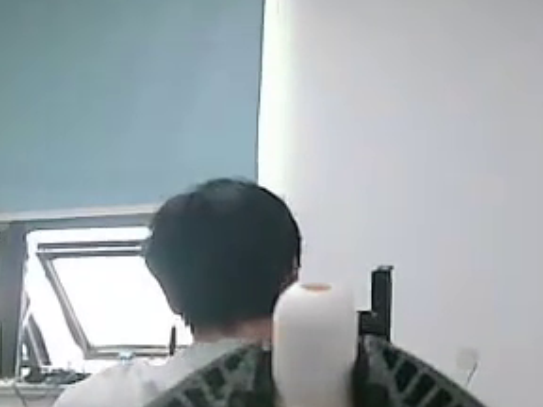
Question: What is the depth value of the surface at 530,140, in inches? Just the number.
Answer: 77

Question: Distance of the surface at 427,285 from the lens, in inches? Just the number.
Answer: 78

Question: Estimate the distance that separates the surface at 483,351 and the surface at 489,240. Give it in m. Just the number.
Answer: 0.26

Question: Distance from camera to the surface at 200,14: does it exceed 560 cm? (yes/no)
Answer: No

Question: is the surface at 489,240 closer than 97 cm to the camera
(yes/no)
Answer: No

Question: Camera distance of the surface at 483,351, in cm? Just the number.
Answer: 188

